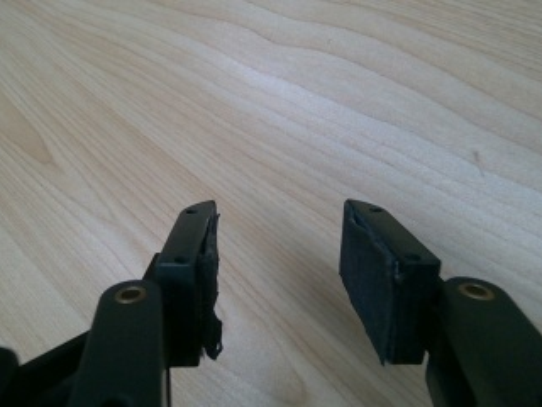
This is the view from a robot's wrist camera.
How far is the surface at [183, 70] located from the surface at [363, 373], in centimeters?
Approx. 14.8 cm
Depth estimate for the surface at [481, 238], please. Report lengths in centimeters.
Approx. 12.9 cm
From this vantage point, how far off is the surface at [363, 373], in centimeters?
Approx. 12.3 cm
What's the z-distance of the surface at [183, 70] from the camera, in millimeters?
Approx. 173 mm
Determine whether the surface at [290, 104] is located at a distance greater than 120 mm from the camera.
Yes
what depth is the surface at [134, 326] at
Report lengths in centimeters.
Approx. 5.9 cm
